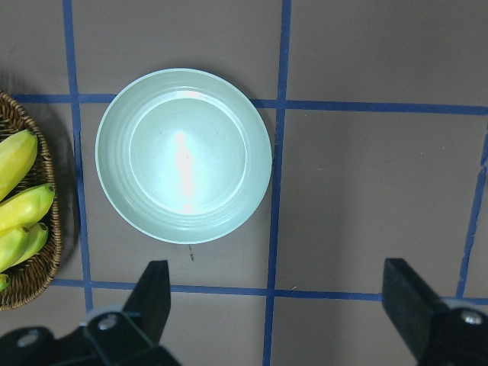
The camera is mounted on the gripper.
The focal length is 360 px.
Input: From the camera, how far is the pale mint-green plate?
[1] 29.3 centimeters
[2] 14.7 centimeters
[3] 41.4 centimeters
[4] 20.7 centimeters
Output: [3]
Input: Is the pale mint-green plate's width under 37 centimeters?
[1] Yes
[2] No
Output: [1]
